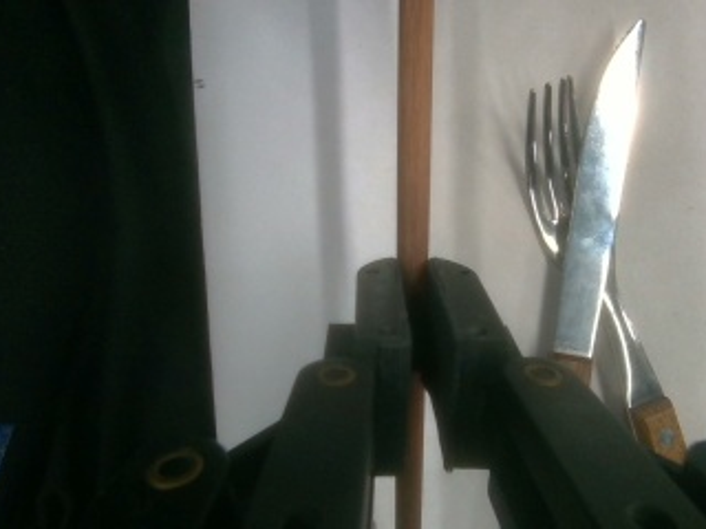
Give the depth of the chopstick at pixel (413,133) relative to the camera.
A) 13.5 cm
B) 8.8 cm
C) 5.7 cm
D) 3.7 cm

B

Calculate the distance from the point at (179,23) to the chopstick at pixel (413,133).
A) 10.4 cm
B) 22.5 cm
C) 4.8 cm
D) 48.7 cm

A

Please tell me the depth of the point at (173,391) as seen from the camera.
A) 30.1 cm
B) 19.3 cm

B

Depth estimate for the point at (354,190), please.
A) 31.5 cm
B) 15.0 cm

B

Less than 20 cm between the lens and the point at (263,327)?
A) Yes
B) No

A

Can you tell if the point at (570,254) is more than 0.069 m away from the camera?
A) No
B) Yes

B

